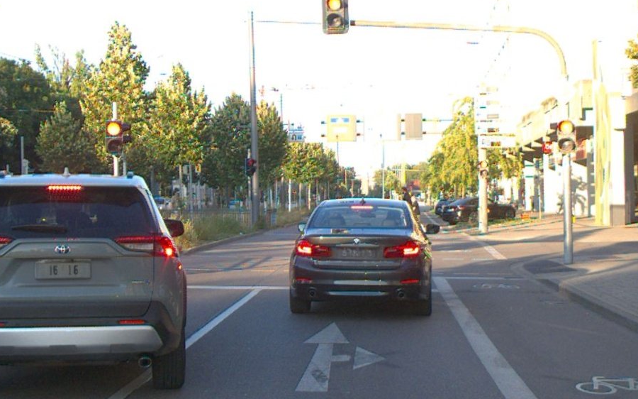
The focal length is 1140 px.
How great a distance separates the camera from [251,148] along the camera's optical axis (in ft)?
202

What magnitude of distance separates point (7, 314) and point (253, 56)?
155 feet

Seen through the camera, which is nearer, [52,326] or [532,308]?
[52,326]

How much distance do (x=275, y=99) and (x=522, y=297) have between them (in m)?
56.3

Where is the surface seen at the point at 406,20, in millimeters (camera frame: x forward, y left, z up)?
(26242, -1999, 3886)

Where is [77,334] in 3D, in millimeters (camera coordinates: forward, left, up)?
(8032, 1699, -905)

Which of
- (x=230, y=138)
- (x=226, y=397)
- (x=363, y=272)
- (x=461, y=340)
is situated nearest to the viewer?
(x=226, y=397)

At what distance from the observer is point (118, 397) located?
849 cm

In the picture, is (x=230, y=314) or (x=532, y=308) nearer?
(x=230, y=314)

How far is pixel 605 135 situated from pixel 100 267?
46.5 m

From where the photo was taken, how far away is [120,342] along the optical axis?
805cm

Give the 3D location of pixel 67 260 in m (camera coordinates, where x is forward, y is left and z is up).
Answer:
(8.03, 1.77, -0.41)

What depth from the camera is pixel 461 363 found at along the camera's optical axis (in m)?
10.4

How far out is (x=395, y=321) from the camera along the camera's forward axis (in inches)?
545

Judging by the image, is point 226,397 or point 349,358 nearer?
point 226,397

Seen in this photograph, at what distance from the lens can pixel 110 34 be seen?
1423 inches

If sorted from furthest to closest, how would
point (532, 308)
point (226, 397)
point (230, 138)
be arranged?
point (230, 138) → point (532, 308) → point (226, 397)

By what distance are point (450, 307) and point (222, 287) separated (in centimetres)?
443

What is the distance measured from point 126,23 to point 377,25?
1253 cm

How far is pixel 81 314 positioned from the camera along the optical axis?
314 inches

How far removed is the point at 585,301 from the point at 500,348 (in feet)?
18.4

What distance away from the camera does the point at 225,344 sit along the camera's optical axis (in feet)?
37.9

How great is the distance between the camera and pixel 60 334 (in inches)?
314
